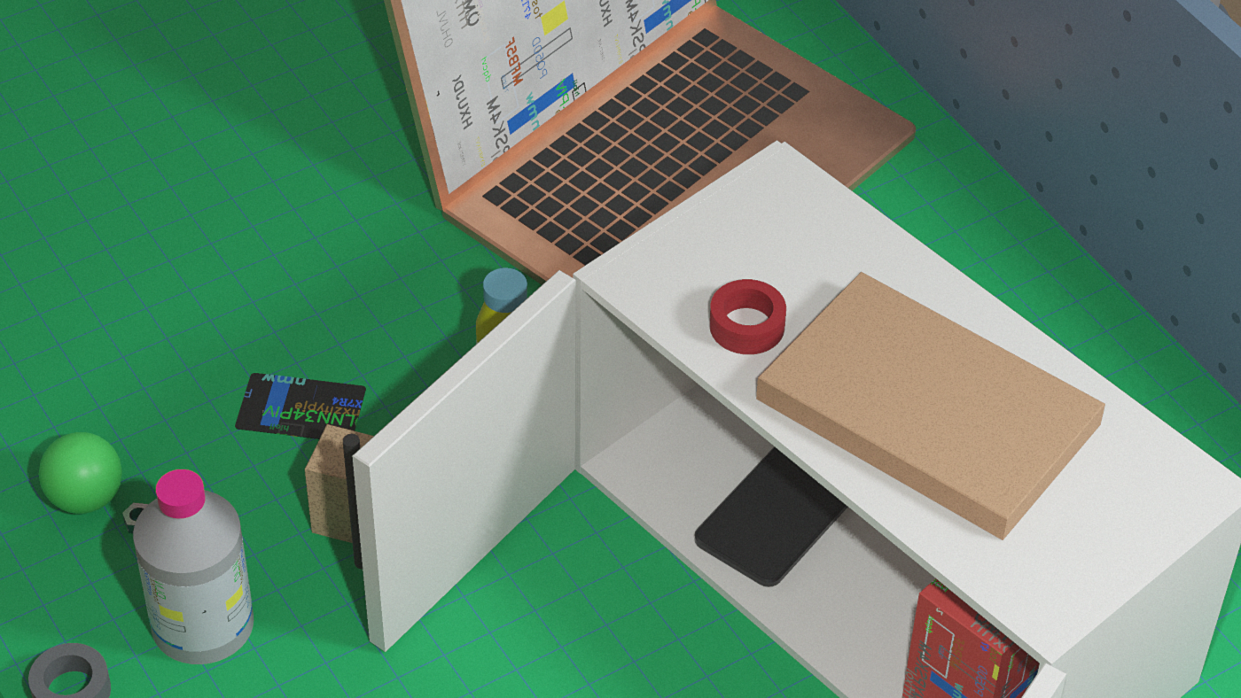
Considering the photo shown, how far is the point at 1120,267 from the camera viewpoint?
205.9cm

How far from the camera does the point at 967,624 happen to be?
1697mm

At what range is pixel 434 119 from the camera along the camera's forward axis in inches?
80.78

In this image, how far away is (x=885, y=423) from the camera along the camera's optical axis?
1.682 meters

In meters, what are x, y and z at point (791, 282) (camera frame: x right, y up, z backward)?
(0.112, 0.044, -1.790)

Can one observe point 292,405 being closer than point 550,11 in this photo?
Yes

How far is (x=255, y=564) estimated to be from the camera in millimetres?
1881

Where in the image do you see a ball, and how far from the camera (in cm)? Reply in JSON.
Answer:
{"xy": [80, 472], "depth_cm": 186.8}

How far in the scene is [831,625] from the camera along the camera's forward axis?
6.051ft

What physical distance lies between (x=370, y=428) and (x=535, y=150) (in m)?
0.298

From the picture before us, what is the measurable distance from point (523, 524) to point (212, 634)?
0.237 meters

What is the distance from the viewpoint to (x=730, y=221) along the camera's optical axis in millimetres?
1826

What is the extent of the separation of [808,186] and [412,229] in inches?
14.93

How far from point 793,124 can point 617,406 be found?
35.5 centimetres

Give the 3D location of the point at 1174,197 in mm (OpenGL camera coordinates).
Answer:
(398, 109, -1959)

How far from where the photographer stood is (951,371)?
171.1 centimetres

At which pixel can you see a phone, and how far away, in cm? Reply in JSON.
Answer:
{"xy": [769, 520], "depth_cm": 189.3}

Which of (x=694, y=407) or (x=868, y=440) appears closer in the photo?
(x=868, y=440)

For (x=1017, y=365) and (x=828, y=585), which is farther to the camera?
(x=828, y=585)
